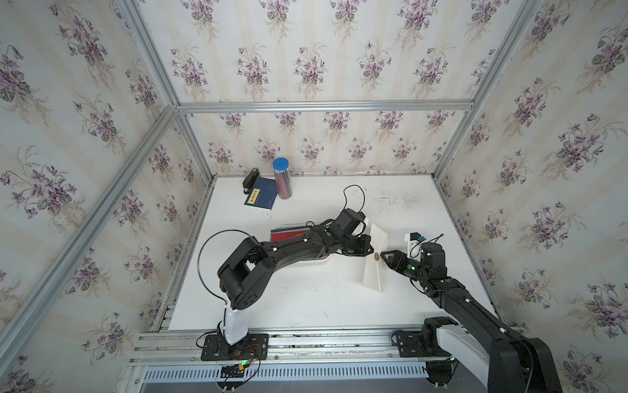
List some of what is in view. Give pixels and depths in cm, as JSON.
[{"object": "blue-lidded pencil tube", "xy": [281, 166], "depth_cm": 99.7}, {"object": "dark blue book", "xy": [264, 191], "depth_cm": 115.4}, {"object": "black stapler", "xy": [249, 181], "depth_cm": 114.6}]
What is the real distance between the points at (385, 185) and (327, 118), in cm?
44.9
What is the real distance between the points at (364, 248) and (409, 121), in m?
0.646
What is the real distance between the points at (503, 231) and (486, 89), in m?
0.533
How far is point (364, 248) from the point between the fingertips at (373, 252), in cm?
11.0
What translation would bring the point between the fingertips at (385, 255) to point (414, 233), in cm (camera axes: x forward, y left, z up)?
-6.9, -8.1, 9.1
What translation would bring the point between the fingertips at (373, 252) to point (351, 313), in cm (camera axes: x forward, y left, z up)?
-1.5, 8.1, -20.6
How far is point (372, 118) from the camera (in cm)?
105.0
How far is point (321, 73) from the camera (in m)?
0.905
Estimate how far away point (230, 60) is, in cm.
85.9
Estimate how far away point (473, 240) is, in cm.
102.8
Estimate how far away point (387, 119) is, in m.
1.053
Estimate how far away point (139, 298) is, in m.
0.794
